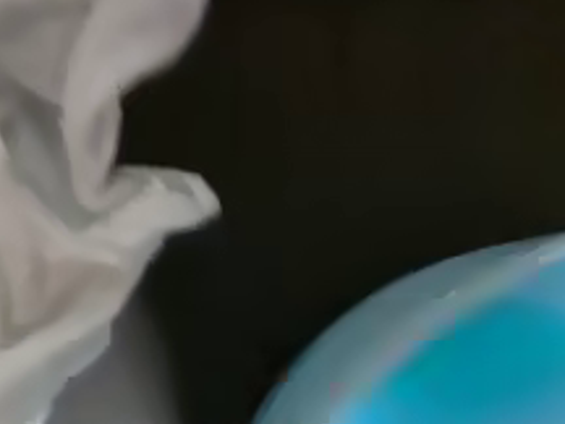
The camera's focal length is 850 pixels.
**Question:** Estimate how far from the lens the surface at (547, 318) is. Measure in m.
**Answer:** ~0.131 m

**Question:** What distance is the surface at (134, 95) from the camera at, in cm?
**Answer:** ~12.9 cm

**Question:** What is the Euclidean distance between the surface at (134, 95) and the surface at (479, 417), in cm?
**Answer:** ~7.0 cm

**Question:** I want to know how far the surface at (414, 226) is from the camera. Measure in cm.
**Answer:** ~14.2 cm

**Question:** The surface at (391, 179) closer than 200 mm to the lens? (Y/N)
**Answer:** Y

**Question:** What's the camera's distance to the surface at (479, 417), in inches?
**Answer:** ~5.1 in

